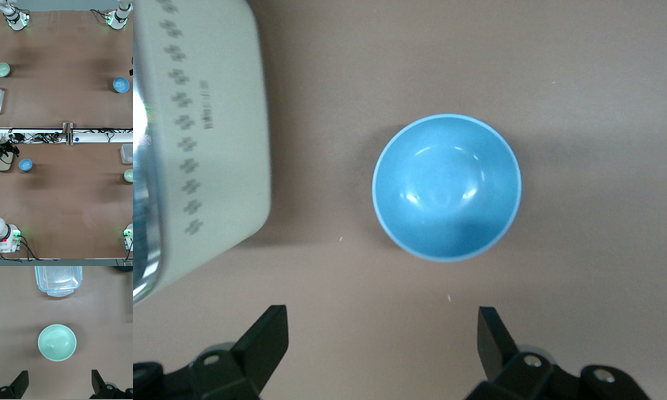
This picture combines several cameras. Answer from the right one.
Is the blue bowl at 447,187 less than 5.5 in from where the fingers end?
no
